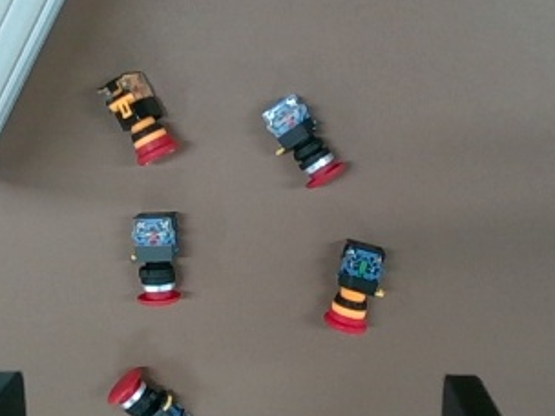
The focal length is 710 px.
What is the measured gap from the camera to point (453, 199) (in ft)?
2.061

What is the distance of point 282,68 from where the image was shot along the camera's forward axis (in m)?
0.608

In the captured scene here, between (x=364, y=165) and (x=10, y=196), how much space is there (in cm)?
31.9

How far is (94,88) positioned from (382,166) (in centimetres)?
26.3

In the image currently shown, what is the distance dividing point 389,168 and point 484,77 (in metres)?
0.114

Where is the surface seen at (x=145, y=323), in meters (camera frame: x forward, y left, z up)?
(0.659, 0.121, -0.105)

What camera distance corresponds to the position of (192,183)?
631mm

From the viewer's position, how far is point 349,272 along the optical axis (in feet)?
2.033

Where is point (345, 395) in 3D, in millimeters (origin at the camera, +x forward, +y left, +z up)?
(668, -63, -171)

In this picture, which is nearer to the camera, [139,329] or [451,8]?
[451,8]

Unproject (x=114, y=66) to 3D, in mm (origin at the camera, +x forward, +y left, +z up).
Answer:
(611, 143, 124)

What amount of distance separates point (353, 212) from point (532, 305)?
0.602 feet

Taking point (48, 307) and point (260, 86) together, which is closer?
point (260, 86)

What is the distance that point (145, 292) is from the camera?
630mm

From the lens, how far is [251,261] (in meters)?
0.644

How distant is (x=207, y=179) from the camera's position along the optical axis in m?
0.630

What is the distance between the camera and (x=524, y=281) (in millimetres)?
642

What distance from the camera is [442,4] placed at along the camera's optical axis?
0.593 meters

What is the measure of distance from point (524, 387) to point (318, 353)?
19.2 cm

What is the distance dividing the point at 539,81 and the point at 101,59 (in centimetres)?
38.2

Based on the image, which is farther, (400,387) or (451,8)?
(400,387)
